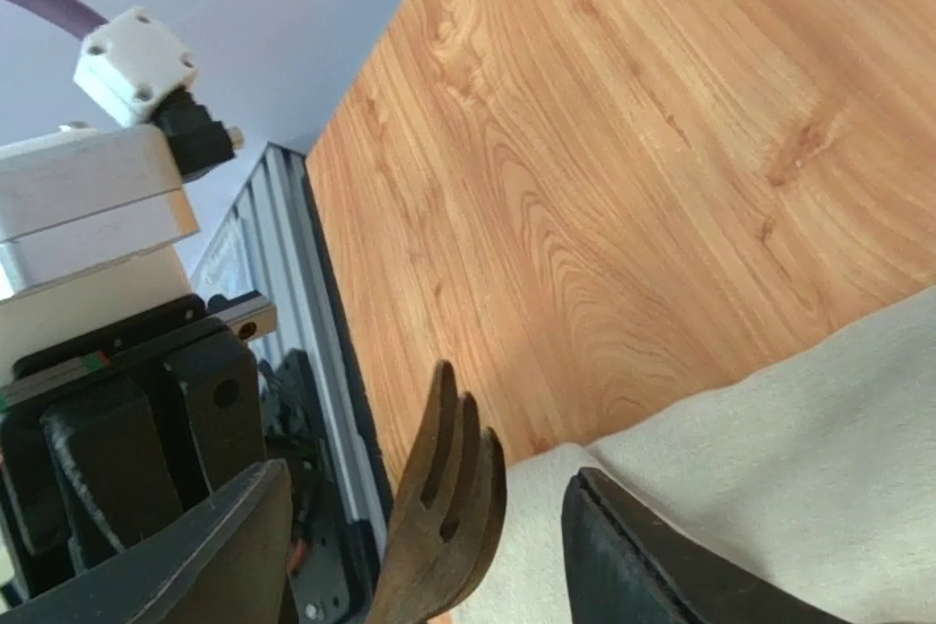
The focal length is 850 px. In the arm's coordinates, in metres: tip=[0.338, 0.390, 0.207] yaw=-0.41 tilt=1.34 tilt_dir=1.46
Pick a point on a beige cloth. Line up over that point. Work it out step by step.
Beige cloth: pixel (924, 473)
Spot straight below the gripper: (857, 544)
Gap right in the image: about 0.022 m
Gap up in the image: about 0.017 m
Image right, in the arm's axes = (cos(yaw), sin(yaw)) = (cos(-0.41), sin(-0.41)) = (0.917, -0.399)
Image up, in the arm's axes = (-sin(yaw), cos(yaw)) = (0.399, 0.917)
Move = gap right * image right + gap up * image up = 0.022 * (0.917, -0.399) + 0.017 * (0.399, 0.917) = (0.027, 0.007) m
New position = tip + move = (0.338, 0.390) + (0.027, 0.007) = (0.365, 0.397) m
Length of the move = sqrt(0.027^2 + 0.007^2) = 0.028 m
Lined up already (within 0.02 m)? 0.028 >= 0.02, so no
